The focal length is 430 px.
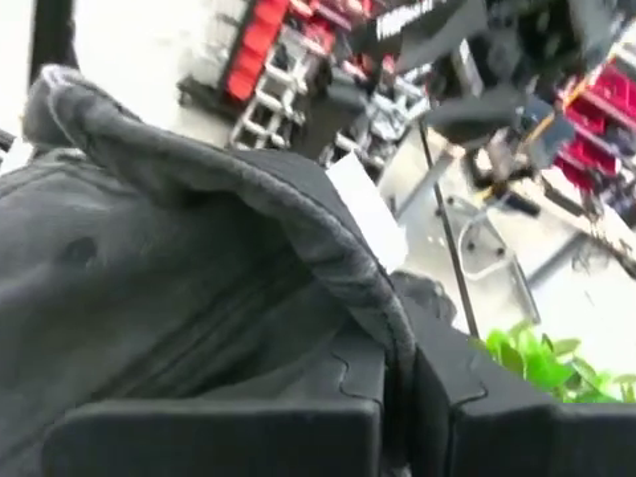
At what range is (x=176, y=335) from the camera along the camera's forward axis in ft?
0.33

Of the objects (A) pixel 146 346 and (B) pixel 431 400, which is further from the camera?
(A) pixel 146 346

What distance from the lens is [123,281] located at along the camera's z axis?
10.8cm

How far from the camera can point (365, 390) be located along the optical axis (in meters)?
0.06

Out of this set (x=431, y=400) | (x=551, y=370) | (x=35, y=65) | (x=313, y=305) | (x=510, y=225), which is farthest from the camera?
(x=510, y=225)

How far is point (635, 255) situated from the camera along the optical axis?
2665 mm

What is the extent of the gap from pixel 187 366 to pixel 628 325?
479.0 centimetres

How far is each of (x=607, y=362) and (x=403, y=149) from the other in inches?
104.29

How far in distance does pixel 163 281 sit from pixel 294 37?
259.9cm

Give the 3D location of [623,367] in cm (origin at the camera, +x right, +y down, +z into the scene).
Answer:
(238.6, 101.0, 316.7)

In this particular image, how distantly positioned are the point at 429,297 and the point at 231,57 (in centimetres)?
256.4

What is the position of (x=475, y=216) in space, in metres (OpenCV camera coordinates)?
(1.444, -0.199, 3.851)

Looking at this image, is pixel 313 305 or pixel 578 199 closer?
pixel 313 305

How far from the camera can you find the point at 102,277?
109 millimetres

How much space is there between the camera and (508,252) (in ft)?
12.31

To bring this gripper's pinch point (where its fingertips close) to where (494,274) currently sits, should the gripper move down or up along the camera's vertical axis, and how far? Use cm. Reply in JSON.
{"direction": "down", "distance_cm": 27.9}

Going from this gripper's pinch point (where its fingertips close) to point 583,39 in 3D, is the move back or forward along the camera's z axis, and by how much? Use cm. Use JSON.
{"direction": "forward", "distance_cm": 16.5}

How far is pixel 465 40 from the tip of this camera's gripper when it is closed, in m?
0.26

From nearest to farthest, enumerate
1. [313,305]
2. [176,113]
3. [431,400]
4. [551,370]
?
[431,400]
[313,305]
[551,370]
[176,113]

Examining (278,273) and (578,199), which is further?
(578,199)

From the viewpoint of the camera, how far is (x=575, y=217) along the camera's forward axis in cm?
262.3

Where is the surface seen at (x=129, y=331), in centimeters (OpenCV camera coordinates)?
(-4.5, 2.2, 10.4)

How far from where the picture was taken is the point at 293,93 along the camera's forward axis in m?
2.45

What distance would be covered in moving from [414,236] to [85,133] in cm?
324.6

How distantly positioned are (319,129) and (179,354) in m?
0.57

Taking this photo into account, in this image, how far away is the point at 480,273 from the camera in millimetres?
3305

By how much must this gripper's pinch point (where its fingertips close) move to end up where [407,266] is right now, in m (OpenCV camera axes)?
(0.596, 0.176, 2.781)
